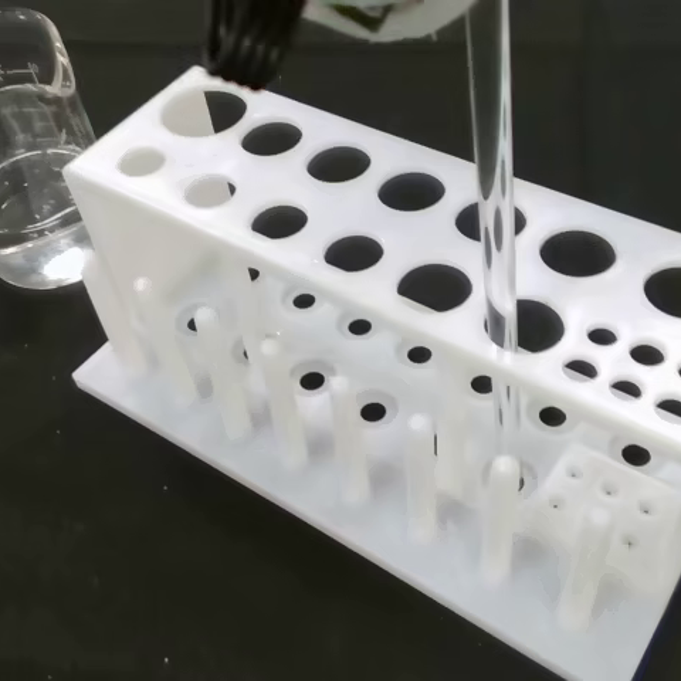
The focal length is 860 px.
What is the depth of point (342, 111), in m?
0.452
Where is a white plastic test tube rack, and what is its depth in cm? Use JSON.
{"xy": [285, 273], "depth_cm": 25.8}
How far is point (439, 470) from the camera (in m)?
0.285
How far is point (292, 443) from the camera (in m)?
0.296
